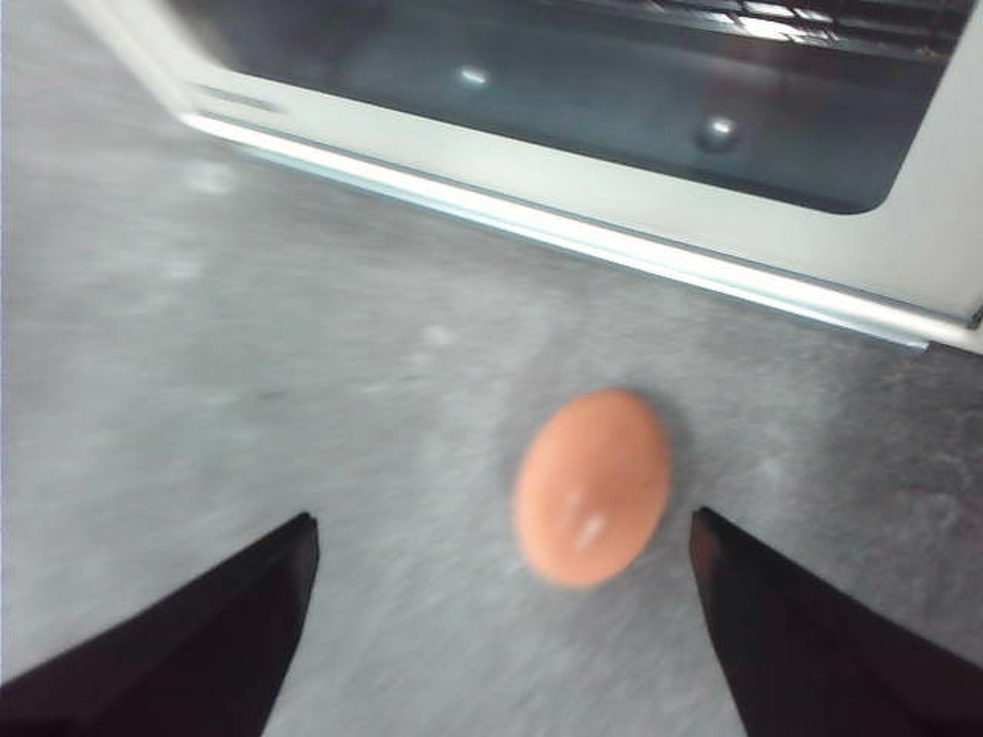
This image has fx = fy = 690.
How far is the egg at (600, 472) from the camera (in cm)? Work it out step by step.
Physical span ≈ 5.9 cm
Opposite edges: (547, 579), (638, 396)
Span in pixels = √((638 − 547)² + (579 − 396)²) = 204 px
Depth = focal length × physical span / span in pixels = 690 × 5.9 / 204 = 20.0 cm
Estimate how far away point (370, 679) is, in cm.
21.8
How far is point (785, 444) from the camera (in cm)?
21.8
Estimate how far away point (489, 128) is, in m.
0.208
